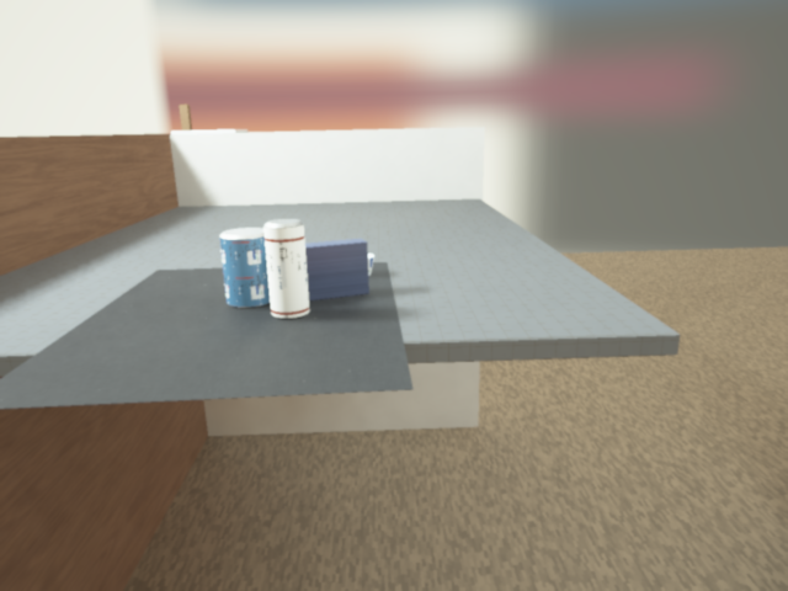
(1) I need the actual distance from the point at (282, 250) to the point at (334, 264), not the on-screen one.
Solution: 0.129 metres
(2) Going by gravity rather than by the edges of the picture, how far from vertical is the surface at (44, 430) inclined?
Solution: 0 deg
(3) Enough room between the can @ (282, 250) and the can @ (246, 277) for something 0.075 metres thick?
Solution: nope
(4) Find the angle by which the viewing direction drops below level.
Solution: 16 deg
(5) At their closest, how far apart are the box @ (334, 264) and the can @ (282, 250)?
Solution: 0.035 metres
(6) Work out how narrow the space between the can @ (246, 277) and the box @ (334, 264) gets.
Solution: 0.030 metres
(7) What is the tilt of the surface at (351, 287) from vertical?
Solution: 0 deg
